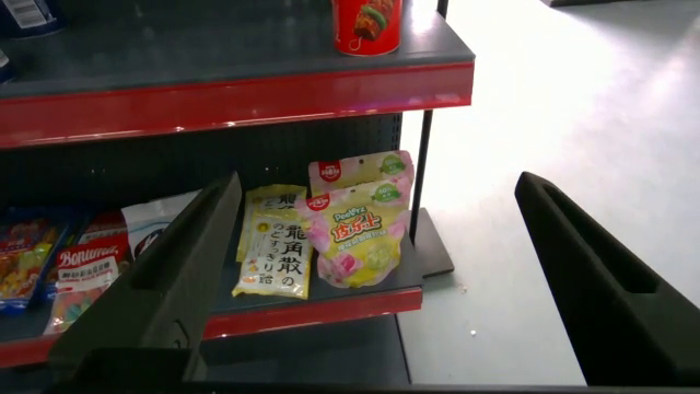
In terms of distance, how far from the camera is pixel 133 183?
0.764 m

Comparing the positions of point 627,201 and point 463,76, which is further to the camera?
point 627,201

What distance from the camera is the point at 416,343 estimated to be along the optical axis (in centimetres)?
107.1

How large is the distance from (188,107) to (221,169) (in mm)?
472

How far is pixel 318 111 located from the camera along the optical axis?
0.331 meters

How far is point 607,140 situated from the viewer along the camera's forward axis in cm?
177.9

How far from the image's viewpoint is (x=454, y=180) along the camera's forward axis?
1604mm

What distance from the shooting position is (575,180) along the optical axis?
5.244 feet

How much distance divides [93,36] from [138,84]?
16.1cm

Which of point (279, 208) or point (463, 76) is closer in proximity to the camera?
point (463, 76)

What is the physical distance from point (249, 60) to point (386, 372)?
0.835 m

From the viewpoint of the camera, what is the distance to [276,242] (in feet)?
2.242

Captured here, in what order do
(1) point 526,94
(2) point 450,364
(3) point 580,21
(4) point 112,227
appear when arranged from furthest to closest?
(3) point 580,21, (1) point 526,94, (2) point 450,364, (4) point 112,227

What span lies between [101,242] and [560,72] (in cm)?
248.0

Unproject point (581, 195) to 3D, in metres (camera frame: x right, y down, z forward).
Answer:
(0.975, -0.005, 1.529)

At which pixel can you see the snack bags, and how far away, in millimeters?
(361, 223), 567 millimeters

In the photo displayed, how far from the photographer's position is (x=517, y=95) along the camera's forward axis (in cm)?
205.4

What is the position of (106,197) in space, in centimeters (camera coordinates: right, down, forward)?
(-53.1, 0.2, 77.6)
